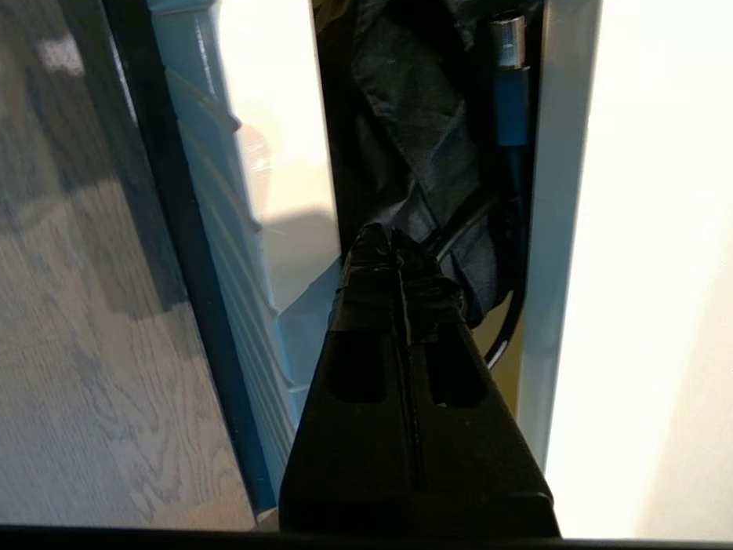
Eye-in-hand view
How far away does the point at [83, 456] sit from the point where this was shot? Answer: 57.8cm
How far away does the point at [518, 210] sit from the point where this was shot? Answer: 18.4cm
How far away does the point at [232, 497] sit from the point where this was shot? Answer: 70.9cm
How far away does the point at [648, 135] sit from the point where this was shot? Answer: 14.9cm
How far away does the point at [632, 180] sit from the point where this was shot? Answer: 15.5cm
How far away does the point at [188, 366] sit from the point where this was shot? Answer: 59.3cm
